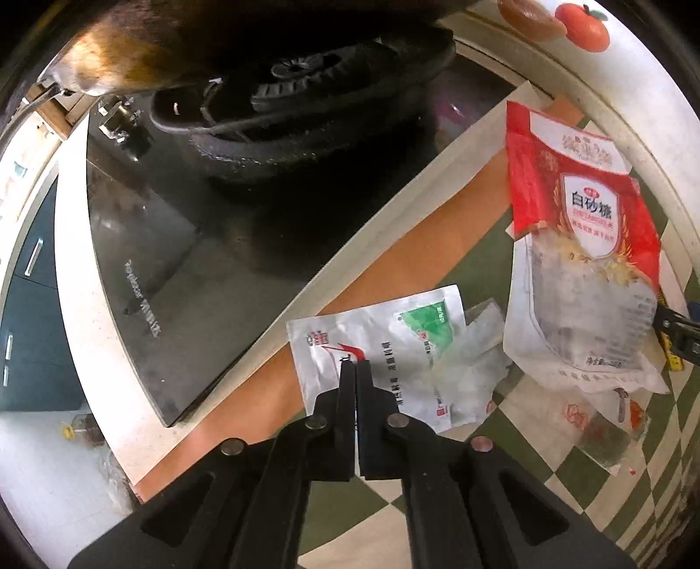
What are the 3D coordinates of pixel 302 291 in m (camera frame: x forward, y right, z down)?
(0.133, -0.024, -0.003)

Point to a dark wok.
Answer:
(240, 36)

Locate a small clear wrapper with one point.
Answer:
[608, 424]

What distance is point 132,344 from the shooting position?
136 millimetres

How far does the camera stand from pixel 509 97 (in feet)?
0.49

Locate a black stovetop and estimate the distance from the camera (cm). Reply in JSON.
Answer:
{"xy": [183, 262], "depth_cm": 14.3}

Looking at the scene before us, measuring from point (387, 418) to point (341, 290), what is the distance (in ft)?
0.24

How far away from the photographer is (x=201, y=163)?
0.511 ft

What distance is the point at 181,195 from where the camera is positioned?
0.15 metres

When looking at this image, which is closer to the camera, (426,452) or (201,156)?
(426,452)

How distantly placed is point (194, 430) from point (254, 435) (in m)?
0.04

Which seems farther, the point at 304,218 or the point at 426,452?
the point at 304,218

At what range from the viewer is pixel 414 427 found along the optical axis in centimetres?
6.8

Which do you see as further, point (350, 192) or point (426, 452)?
point (350, 192)

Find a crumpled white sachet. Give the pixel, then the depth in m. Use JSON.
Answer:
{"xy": [385, 350], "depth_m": 0.121}

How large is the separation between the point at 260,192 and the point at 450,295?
123 millimetres

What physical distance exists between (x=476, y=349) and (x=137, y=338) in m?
0.21

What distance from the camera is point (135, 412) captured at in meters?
0.13

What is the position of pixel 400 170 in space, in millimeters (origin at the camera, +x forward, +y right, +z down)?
(142, 29, -74)

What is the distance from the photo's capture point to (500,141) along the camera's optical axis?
0.14 m

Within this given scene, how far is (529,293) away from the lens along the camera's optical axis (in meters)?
0.12
